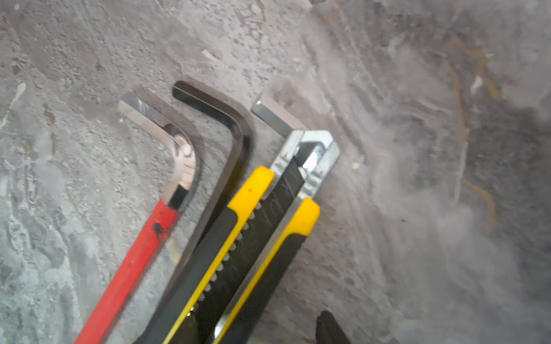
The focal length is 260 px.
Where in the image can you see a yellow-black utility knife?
(253, 243)

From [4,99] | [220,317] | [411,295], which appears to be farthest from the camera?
[4,99]

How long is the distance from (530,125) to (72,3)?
0.218m

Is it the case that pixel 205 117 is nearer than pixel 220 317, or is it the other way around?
pixel 220 317

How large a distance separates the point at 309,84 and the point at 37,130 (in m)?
0.143

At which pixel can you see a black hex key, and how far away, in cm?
(238, 142), 11.6 cm

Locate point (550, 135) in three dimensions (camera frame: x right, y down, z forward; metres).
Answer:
(0.103, -0.013, 0.109)

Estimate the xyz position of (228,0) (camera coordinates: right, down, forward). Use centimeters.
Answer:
(-2.3, -7.6, 12.4)

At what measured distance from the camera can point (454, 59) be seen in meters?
0.114

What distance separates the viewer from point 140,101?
0.116m

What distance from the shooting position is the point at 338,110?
4.58 inches

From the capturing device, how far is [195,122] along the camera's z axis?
0.400ft

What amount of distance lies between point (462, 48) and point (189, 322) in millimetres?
142

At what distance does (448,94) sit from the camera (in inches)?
4.44

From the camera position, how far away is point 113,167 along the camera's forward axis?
0.124m

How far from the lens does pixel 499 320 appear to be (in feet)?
0.346

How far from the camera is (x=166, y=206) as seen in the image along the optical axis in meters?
0.109

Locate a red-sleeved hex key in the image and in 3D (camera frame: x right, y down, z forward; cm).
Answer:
[123, 275], at (-6.8, 4.3, 11.0)

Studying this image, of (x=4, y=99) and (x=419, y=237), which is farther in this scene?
(x=4, y=99)

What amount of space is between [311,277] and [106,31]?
0.152 metres
